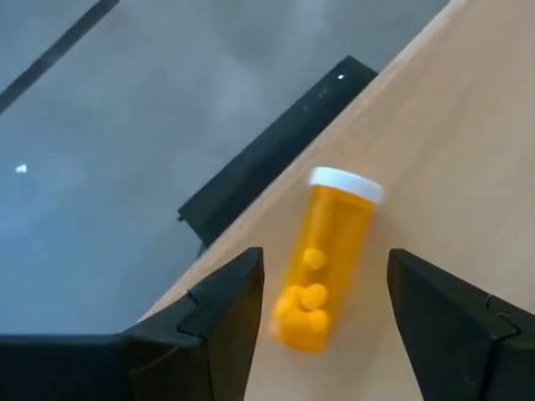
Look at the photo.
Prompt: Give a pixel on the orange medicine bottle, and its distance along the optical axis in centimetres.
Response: (320, 277), 13.3 cm

